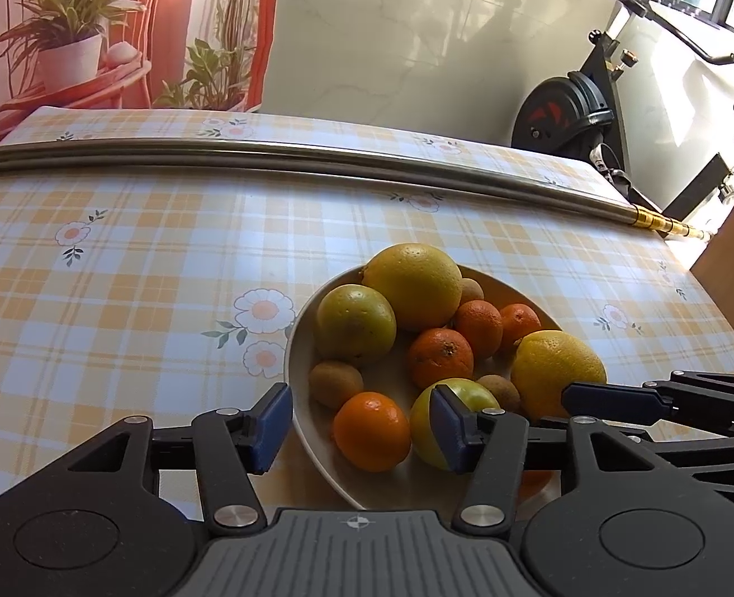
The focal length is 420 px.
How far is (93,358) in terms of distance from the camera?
208mm

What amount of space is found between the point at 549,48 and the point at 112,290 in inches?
67.22

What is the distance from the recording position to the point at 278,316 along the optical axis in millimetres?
265

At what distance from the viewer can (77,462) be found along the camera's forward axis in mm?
66

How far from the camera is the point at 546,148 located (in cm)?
124.5

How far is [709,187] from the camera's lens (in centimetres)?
69.1

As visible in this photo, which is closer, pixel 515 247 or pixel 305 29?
pixel 515 247

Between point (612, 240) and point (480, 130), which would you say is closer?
point (612, 240)

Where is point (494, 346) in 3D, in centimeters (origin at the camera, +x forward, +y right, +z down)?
(25.1, 7.9, 3.0)

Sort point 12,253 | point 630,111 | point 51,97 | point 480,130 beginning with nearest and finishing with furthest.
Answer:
1. point 12,253
2. point 51,97
3. point 630,111
4. point 480,130

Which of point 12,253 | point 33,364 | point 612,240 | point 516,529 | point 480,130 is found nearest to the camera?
point 516,529

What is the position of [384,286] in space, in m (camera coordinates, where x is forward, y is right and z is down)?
(0.246, 0.010, -0.007)

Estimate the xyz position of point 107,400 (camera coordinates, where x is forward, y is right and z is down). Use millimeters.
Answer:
(194, -143, 57)

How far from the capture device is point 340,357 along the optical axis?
0.223m

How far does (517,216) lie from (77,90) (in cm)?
74.0

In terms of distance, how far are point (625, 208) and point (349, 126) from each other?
38.8cm

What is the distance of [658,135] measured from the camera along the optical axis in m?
1.072

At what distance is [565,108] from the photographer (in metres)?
1.153

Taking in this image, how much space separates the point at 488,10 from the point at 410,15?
29.8cm

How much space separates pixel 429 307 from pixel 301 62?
132.0 cm

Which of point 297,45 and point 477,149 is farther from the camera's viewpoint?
point 297,45

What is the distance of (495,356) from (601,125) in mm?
1107

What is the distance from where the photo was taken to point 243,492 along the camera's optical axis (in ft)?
0.224
